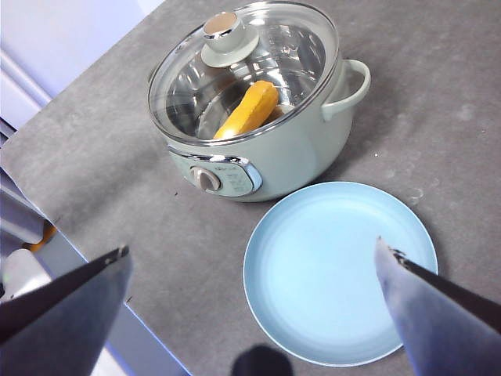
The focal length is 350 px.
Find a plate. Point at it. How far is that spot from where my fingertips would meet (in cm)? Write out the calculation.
Where the fingertips would meet: pixel (256, 254), depth ≈ 13.4 cm
Plate: pixel (340, 270), depth ≈ 38.3 cm
Forward = object depth - fingertip depth = 38.3 - 13.4 = 24.9 cm
Right of the fingertips ≈ 9.1 cm
Down from the fingertips ≈ 6.5 cm
Distance = √(forward² + right² + down²) = √(24.9² + 9.1² + 6.5²) = 27.3 cm
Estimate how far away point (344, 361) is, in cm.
32.3
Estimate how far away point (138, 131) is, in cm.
63.6
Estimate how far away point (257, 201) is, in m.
0.47
